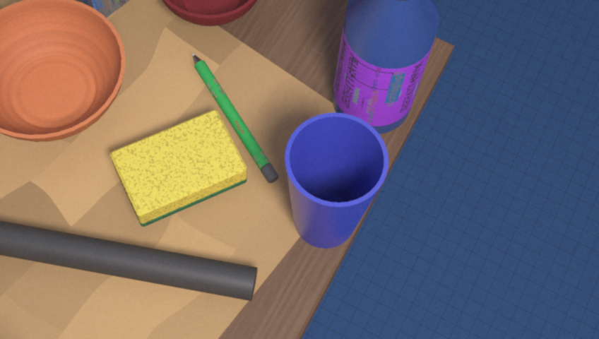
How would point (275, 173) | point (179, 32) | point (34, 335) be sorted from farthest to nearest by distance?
point (179, 32) > point (275, 173) > point (34, 335)

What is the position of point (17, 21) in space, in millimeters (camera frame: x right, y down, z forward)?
(-225, -118, 697)

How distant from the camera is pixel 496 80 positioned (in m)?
1.771

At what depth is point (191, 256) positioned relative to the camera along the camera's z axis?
25.02 inches

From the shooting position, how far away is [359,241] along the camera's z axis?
1.615 metres

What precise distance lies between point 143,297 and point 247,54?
0.728 feet

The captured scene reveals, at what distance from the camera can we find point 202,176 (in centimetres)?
65.4

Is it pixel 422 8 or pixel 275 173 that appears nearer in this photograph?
pixel 422 8

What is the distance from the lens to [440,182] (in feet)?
5.486

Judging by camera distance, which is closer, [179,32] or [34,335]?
[34,335]

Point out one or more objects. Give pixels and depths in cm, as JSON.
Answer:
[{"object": "cup", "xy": [333, 174], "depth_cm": 65.3}, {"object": "pen", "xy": [235, 120], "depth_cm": 69.3}, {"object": "sponge", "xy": [179, 167], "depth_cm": 65.7}, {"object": "bowl", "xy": [56, 68], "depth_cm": 71.2}]

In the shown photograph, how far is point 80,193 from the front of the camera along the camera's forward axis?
672 mm

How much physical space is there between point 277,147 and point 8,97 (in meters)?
0.218

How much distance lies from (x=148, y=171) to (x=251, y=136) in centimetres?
8.7

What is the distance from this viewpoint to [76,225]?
66.2 cm

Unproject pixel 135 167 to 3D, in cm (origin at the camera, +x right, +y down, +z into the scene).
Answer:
(-12.3, -0.2, 65.5)

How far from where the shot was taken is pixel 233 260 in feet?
2.152

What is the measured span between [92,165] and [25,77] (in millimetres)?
96
